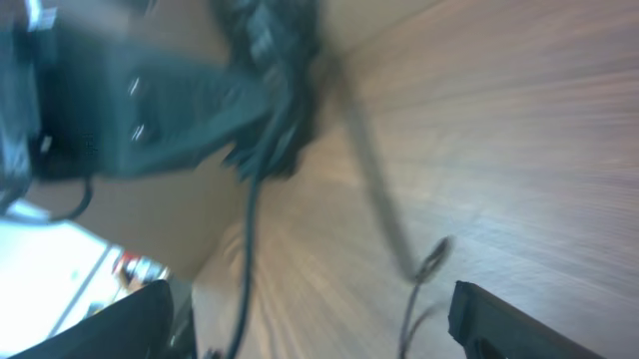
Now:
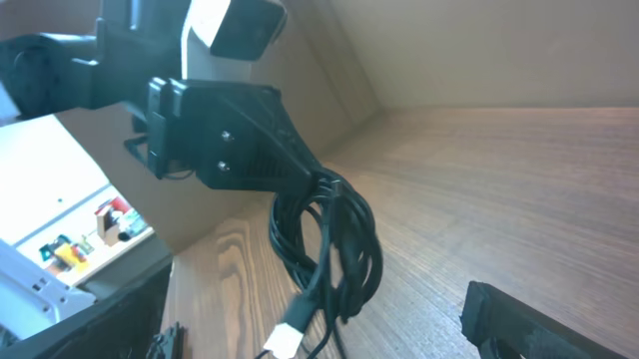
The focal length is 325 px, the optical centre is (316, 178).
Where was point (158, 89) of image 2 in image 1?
moved
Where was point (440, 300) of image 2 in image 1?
[451, 223]
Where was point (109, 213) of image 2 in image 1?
[124, 268]
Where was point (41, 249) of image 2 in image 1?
hidden
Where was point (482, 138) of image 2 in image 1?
[441, 37]
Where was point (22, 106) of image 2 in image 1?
moved
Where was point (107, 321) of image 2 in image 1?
on the gripper
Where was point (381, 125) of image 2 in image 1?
[340, 72]
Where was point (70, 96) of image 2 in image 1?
moved
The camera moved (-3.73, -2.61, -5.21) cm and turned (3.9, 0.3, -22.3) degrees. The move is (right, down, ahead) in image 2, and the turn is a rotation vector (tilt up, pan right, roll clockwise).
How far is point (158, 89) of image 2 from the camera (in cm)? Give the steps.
Same point in image 1: it moved, so can't triangulate
Depth by eye ≈ 18.7 cm
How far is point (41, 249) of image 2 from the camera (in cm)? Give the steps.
Same point in image 1: hidden, so can't triangulate
Depth by eye ≈ 189.1 cm
